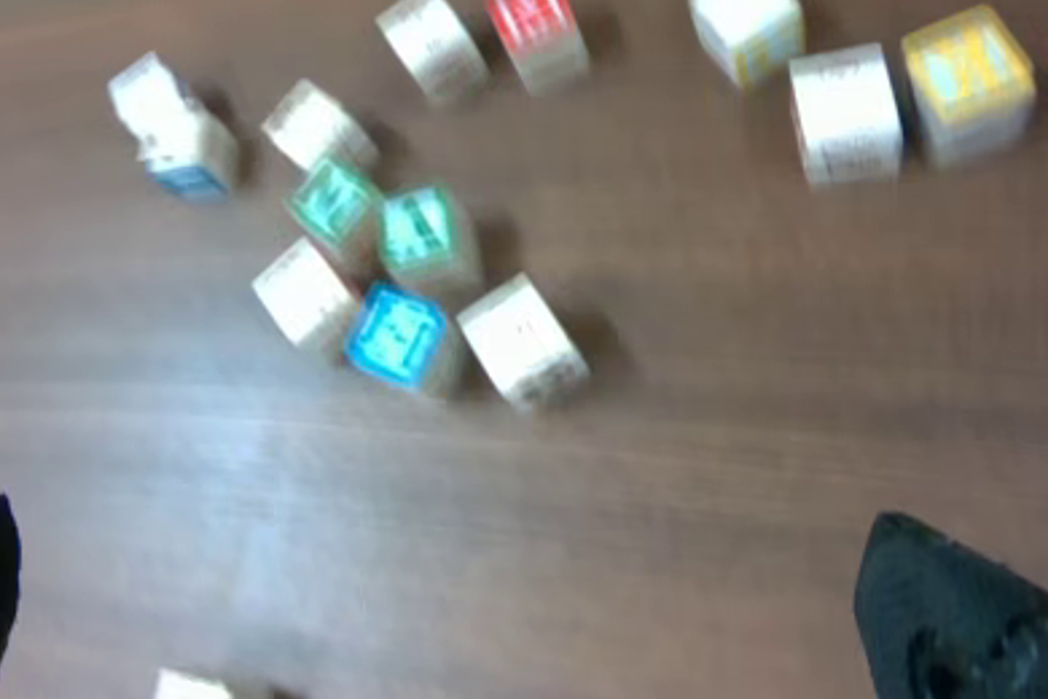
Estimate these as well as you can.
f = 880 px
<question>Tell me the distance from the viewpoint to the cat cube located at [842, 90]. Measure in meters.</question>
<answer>Maybe 0.299 m.</answer>
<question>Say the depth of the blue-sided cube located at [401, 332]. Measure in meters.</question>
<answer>About 0.323 m.</answer>
